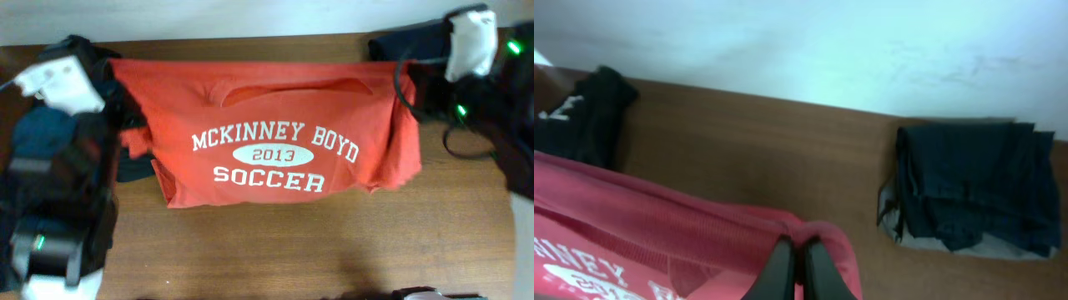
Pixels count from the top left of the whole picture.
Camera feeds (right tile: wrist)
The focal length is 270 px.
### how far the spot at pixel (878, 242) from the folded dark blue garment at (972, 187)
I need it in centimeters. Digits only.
19.6

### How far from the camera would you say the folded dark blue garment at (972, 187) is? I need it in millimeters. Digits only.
482

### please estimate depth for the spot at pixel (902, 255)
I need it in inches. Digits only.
19.4

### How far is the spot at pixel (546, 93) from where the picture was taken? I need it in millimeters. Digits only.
809

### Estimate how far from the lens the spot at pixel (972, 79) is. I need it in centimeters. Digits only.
51.4

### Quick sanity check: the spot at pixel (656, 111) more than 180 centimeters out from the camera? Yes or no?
no

